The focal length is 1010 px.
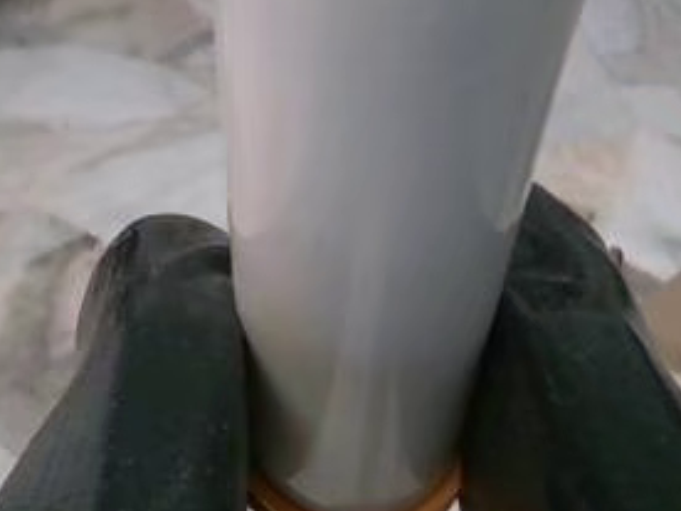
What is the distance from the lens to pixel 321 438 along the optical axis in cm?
8.1

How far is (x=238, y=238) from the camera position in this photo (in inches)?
2.99

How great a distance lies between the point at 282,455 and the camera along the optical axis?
3.30 inches

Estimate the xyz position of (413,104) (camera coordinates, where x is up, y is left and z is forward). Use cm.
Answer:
(1.0, -0.5, 6.5)

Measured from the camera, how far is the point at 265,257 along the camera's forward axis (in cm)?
7.3

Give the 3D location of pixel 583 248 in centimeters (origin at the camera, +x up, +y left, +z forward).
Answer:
(0.1, -2.2, 9.4)

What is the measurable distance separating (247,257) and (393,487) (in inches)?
1.05

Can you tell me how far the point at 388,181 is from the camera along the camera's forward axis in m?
0.065

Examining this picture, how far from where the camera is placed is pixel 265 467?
0.086 m

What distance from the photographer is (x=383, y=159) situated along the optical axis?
0.212ft

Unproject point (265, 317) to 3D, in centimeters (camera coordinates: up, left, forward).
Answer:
(-0.5, 0.6, 7.7)

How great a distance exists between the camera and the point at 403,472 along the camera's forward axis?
0.287ft

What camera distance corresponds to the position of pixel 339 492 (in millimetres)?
86
